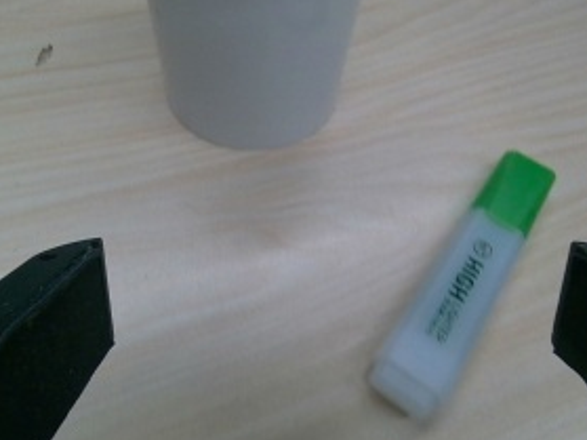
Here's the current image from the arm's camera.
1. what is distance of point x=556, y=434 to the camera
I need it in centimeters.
14.9 cm.
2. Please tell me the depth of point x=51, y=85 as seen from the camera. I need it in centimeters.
21.8 cm.
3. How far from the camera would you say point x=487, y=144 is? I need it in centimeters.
21.9 cm.
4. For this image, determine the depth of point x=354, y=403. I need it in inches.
5.9 in.
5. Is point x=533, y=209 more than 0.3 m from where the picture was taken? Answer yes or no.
No.
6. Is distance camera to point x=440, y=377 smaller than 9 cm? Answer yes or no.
No.
